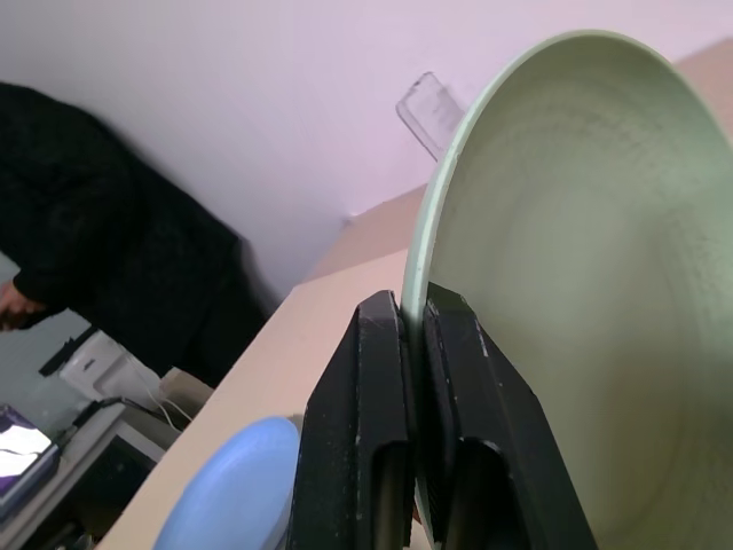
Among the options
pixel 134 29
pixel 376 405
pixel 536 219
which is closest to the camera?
pixel 376 405

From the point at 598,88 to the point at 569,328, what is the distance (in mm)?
76

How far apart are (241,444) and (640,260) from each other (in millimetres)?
438

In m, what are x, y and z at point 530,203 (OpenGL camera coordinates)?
(0.052, 0.022, -0.139)

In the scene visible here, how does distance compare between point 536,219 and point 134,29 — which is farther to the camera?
point 134,29

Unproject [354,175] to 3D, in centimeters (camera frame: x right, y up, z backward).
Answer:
(-1.2, 18.1, -83.5)

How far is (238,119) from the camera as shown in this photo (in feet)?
2.810

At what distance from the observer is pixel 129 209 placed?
0.965m

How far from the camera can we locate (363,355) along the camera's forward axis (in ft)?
0.232

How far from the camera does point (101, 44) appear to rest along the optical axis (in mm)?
870

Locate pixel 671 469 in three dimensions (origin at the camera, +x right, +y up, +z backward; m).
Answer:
(0.104, -0.066, -0.150)

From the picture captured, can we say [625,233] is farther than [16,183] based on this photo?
No

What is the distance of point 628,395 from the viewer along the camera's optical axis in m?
0.153

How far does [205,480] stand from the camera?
1.559ft

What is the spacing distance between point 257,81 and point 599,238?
753 mm

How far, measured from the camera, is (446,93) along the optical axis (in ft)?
2.060

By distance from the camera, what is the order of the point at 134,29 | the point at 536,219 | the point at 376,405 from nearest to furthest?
the point at 376,405 → the point at 536,219 → the point at 134,29

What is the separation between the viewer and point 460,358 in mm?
70

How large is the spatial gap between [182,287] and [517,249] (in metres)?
1.008

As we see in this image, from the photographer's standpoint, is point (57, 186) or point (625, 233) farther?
point (57, 186)

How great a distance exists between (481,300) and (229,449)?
0.444 metres

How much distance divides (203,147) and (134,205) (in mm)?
198

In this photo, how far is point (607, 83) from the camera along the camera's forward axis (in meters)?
0.140
